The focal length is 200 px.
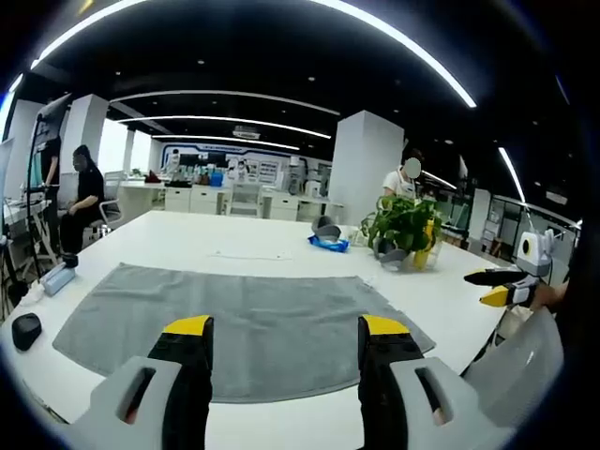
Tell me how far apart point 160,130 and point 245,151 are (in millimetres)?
3055

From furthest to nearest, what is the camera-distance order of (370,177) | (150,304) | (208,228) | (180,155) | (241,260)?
1. (180,155)
2. (370,177)
3. (208,228)
4. (241,260)
5. (150,304)

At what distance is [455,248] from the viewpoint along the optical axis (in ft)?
3.918

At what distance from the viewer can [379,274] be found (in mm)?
621

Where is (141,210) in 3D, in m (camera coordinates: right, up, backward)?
(-2.558, 0.303, -2.644)

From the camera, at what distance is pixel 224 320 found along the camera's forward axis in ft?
1.040

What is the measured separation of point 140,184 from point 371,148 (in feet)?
13.595

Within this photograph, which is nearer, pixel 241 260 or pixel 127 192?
pixel 241 260

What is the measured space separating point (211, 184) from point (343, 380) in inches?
145.40

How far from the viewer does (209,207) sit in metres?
2.640

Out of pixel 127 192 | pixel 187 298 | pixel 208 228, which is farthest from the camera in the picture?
pixel 127 192

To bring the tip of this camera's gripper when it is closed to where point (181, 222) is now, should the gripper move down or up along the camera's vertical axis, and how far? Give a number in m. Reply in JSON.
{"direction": "up", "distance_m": 0.078}

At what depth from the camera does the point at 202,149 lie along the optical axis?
17.321 feet

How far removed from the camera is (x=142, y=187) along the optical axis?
7.697 feet

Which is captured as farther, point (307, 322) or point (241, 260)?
point (241, 260)

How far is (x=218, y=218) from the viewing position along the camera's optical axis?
1052 mm

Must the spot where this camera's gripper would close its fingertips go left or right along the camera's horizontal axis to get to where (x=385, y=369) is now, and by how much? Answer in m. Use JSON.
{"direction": "right", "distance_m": 0.039}

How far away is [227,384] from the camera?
187 mm

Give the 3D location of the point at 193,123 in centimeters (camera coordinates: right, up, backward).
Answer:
(-300.0, 319.5, -489.3)

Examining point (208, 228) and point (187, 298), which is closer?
point (187, 298)

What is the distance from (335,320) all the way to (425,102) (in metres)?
3.609

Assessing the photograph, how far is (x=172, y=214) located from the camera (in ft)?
3.311

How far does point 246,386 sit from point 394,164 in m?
4.019

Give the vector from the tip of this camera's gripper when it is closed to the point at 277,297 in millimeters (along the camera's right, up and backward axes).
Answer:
(-31, -103, -296)

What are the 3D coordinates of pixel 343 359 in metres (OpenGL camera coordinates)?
(0.082, -0.208, -0.258)

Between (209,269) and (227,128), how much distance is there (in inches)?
233.08

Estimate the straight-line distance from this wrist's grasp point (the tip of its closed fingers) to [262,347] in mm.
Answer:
204
